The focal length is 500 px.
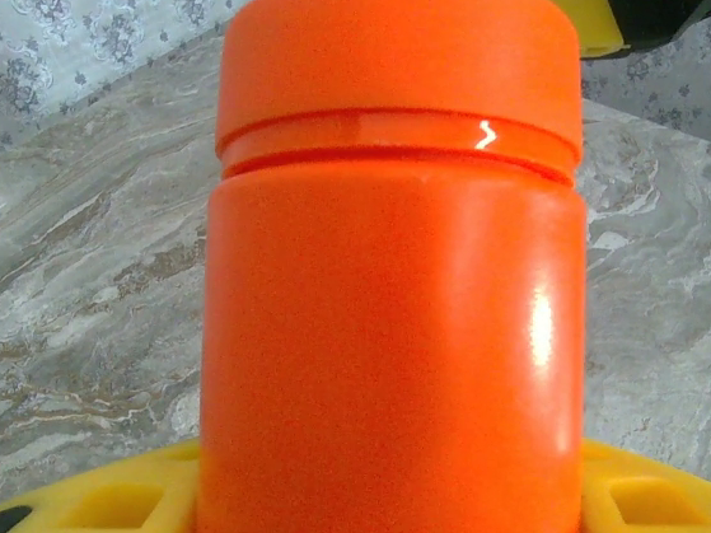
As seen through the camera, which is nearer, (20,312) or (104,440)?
(104,440)

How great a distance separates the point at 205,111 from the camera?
0.509 m

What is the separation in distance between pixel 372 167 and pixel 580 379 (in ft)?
0.127

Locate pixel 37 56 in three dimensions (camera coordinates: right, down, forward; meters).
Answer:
(-0.289, -0.191, 0.462)

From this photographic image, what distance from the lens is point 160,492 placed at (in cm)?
6.8

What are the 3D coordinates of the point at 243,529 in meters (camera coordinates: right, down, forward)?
(-0.013, 0.031, 0.058)

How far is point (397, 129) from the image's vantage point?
0.177ft

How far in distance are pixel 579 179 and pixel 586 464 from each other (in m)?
0.457

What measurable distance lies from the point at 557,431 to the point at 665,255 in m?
0.434

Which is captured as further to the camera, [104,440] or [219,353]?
[104,440]

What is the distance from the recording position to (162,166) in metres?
0.450

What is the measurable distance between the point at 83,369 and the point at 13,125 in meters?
0.285

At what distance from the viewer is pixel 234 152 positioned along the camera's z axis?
0.063m

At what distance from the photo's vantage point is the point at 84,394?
0.307m

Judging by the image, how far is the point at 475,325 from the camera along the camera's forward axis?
0.053 metres

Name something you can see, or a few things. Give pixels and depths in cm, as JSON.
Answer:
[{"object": "capped orange pill bottle", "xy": [393, 322], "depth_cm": 5.2}]

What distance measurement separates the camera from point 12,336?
13.00 inches

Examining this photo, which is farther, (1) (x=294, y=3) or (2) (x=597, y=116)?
(2) (x=597, y=116)
